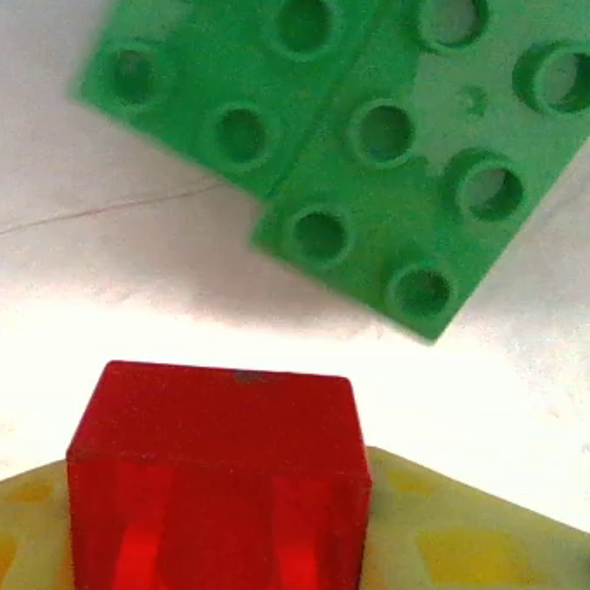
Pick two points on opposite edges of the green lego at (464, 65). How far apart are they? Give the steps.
Real span ≈ 3.1 cm
Edge pixels: (380, 15), (583, 137)
Span in pixels = √((583 - 380)² + (137 - 15)²) = 237 px
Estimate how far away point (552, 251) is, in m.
0.111
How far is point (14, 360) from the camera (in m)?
0.131
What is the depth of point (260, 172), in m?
0.093
